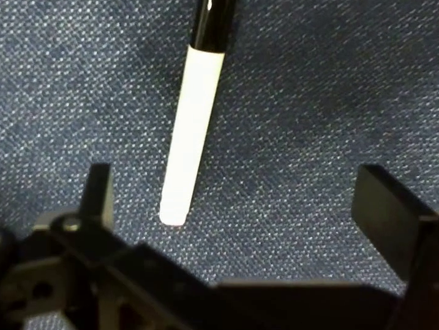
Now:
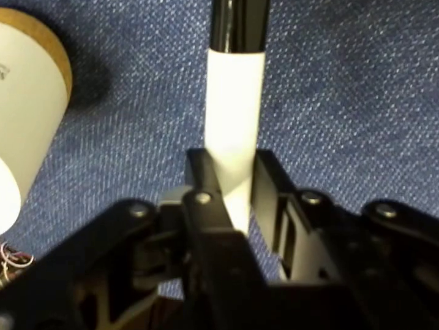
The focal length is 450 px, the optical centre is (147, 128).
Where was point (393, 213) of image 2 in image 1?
on the gripper
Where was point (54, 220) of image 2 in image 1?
out of view
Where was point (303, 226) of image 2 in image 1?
on the gripper
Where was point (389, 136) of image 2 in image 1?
hidden
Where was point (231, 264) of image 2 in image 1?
on the gripper
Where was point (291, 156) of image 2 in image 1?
hidden
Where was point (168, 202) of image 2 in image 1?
on the gripper
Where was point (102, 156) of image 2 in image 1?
out of view
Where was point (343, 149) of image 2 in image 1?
hidden
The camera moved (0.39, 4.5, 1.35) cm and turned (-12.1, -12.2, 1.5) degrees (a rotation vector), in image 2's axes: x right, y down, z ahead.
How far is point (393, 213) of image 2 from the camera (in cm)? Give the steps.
Match in image 1: it moves with the camera, so can't triangulate
Depth ≈ 11.9 cm
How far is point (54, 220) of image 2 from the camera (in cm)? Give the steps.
Match in image 1: out of view, so can't triangulate
Depth ≈ 39.4 cm
